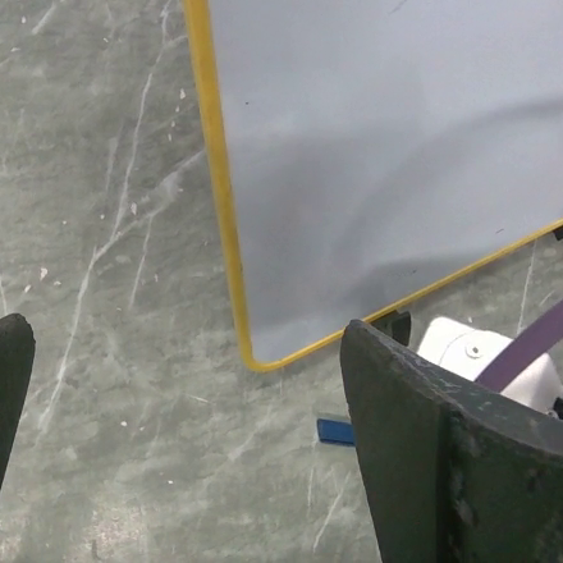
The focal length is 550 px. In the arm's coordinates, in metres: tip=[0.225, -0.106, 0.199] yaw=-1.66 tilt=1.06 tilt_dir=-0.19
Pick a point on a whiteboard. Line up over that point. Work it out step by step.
Whiteboard: pixel (448, 92)
Spot straight below the gripper: (144, 337)
Offset right in the picture ≈ 0.107 m
Offset up in the picture ≈ 0.094 m
Picture right, in the arm's axes = (cos(yaw), sin(yaw)) = (cos(-1.66), sin(-1.66)) = (-0.089, -0.996)
Picture up, in the arm's axes = (-sin(yaw), cos(yaw)) = (0.996, -0.089)
Move = offset right × picture right + offset up × picture up = 0.107 × (-0.089, -0.996) + 0.094 × (0.996, -0.089) = (0.084, -0.115) m
New position = tip + move = (0.225, -0.106) + (0.084, -0.115) = (0.309, -0.221) m
Distance to move = √(0.084² + (-0.115)²) = 0.142 m
Lined up already (within 0.02 m)? 0.142 ≥ 0.02, so no
